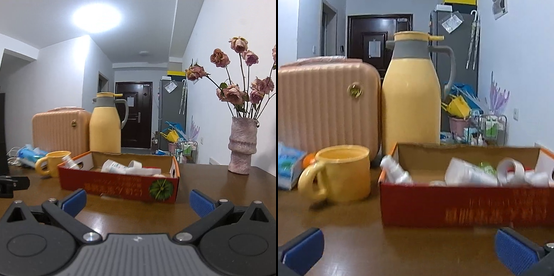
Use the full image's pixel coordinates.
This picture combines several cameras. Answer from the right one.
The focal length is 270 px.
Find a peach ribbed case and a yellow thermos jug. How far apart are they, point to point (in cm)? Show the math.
Peach ribbed case: at (316, 104), depth: about 54.7 cm
Yellow thermos jug: at (411, 93), depth: about 55.9 cm
Offset in the image plane: about 20.7 cm
Depth offset = 55.9 - 54.7 = 1.2 cm
Total distance = sqrt(offset in the image plane^2 + depth offset^2) = sqrt(20.7^2 + 1.2^2) = 20.7 cm
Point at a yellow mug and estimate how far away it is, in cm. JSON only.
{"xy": [339, 179], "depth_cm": 42.7}
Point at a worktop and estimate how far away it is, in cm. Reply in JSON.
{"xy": [347, 269], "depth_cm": 28.3}
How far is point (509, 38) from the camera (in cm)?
194.0
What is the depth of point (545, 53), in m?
1.390
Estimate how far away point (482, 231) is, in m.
0.361
